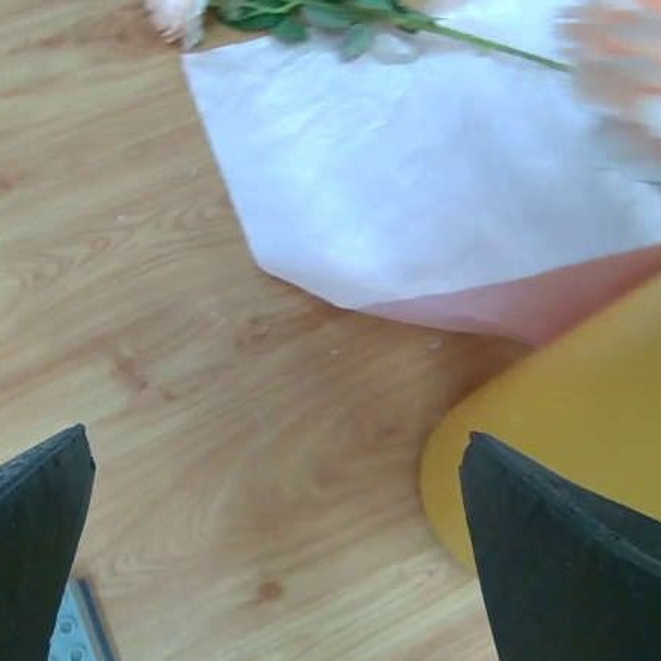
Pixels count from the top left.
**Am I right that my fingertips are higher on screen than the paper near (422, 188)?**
No.

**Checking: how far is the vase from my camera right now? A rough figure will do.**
The camera is separated from the vase by 8 inches.

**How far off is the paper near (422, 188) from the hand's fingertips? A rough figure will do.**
Straight-line range from the fingertips to the paper: 15 inches.

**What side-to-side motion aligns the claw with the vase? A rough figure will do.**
The lateral move that lines the hand up with the vase is 4 inches right.

